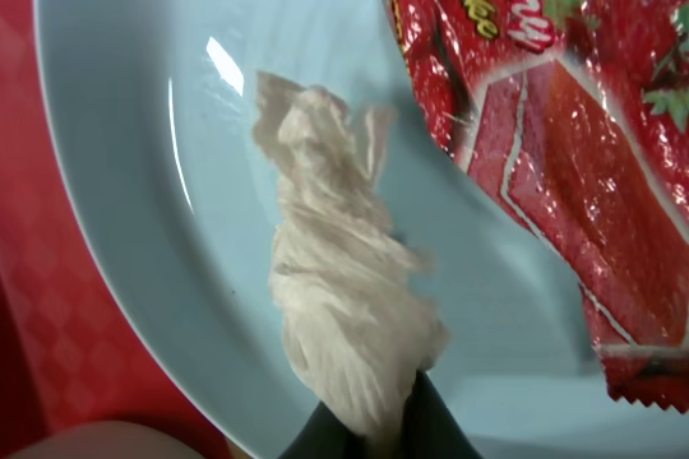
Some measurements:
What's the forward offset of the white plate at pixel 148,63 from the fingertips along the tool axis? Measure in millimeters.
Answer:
27 mm.
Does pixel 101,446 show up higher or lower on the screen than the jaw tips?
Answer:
Lower.
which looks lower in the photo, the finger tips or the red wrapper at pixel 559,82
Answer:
The finger tips.
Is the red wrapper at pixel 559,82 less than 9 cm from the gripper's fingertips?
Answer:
Yes.
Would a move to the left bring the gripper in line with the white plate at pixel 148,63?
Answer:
Yes.
